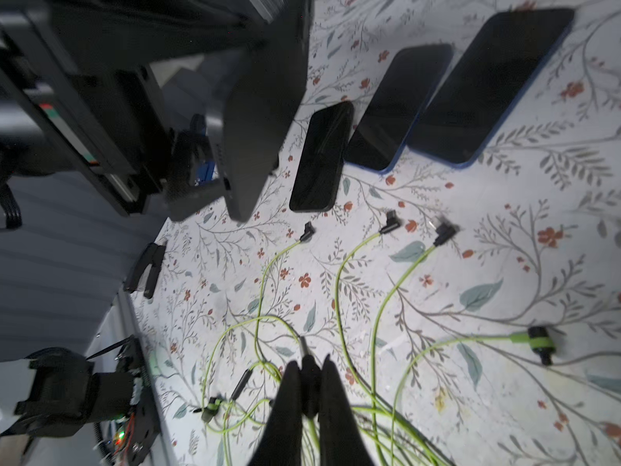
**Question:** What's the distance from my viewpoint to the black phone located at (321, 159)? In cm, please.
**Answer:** 33.8 centimeters

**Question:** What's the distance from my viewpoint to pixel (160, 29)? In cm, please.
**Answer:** 9.8 centimeters

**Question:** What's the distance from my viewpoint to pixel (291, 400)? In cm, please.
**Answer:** 7.3 centimeters

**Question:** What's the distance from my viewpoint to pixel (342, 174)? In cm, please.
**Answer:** 31.9 centimeters

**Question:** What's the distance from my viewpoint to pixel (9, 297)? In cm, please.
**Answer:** 52.5 centimeters

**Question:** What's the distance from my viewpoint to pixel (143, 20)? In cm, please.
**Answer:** 9.5 centimeters

